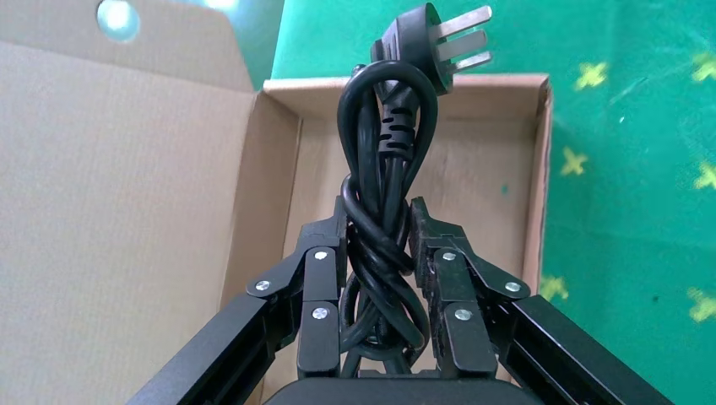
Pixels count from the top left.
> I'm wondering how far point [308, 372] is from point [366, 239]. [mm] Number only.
65
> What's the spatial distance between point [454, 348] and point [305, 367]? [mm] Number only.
34
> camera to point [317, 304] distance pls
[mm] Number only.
96
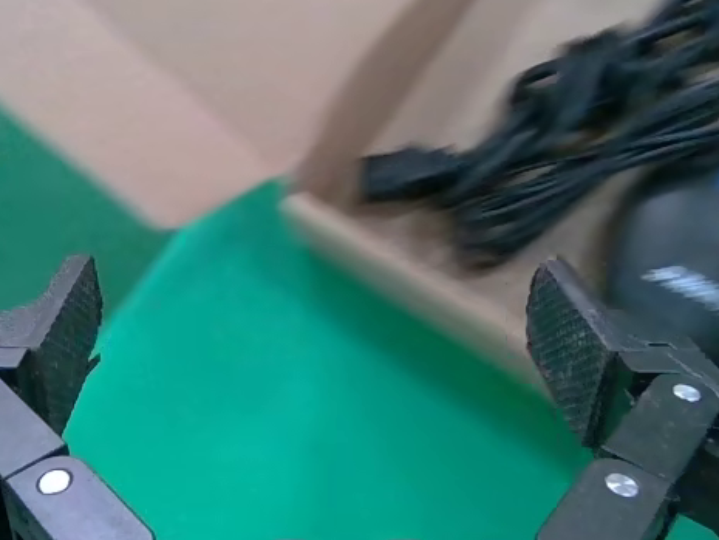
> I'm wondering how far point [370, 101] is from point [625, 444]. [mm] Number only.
206
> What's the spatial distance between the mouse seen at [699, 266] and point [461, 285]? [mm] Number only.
87
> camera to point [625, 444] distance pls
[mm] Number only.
97
